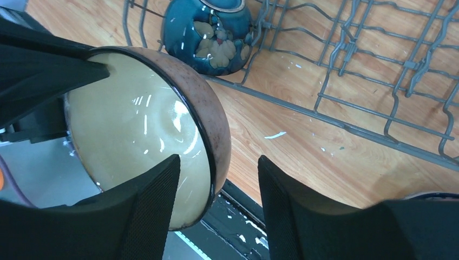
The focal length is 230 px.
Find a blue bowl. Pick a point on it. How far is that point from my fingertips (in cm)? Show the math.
Where the fingertips would meet: at (218, 159), depth: about 14.9 cm
Blue bowl: at (208, 28), depth: about 25.0 cm
Ahead = object depth - fingertip depth = 25.0 - 14.9 = 10.1 cm
Right of the fingertips: about -1.5 cm
Down from the fingertips: about -12.7 cm
Distance = sqrt(ahead^2 + right^2 + down^2) = sqrt(10.1^2 + (-1.5)^2 + (-12.7)^2) = 16.3 cm
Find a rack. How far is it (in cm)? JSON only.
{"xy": [345, 45], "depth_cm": 30.0}
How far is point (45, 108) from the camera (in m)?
0.339
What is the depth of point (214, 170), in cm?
12.5
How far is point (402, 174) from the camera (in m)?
0.313
